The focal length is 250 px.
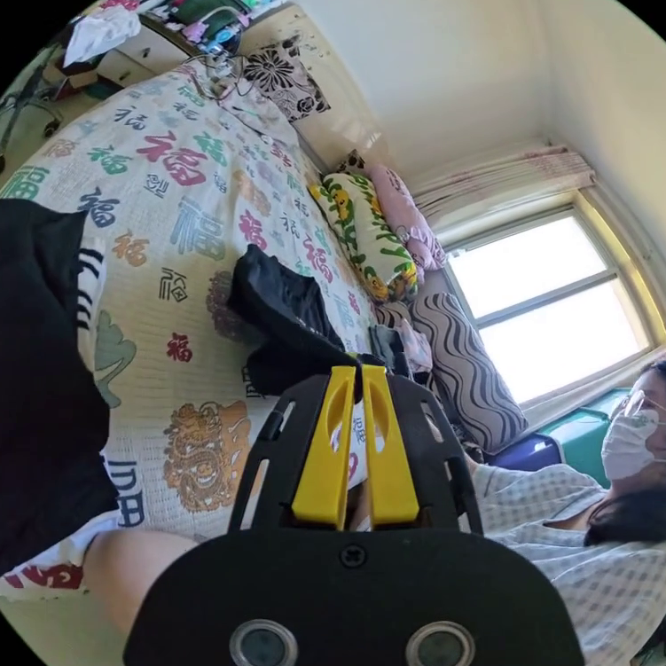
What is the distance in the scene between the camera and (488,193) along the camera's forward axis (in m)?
1.836

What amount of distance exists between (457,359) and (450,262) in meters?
1.251

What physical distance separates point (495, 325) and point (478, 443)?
1157 mm

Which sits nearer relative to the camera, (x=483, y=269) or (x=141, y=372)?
(x=141, y=372)

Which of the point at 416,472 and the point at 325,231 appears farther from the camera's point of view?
the point at 325,231

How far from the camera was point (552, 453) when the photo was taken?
0.761m

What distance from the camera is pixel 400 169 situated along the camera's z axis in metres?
2.351

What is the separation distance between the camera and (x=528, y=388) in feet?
5.266

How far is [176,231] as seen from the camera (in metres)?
0.470

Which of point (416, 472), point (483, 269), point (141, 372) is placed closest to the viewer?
point (416, 472)

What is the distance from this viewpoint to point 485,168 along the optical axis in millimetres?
1888

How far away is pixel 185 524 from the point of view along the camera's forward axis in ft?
0.858

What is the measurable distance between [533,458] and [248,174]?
5.695 feet

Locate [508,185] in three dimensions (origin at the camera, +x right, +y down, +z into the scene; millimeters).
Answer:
(1573, -1437, 1741)

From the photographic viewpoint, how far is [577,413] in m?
0.984

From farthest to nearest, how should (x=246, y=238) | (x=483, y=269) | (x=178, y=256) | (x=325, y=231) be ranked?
(x=483, y=269), (x=325, y=231), (x=246, y=238), (x=178, y=256)

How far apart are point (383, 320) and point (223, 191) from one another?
1.257 m

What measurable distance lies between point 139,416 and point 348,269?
4.590 ft

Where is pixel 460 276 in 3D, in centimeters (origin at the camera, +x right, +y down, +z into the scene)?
(121.1, -57.3, 217.6)

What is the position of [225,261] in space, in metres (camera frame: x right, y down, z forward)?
(-0.265, -0.179, 0.579)

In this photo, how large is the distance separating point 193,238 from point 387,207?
1503 millimetres

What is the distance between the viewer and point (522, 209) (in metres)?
1.789

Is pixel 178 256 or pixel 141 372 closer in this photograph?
pixel 141 372
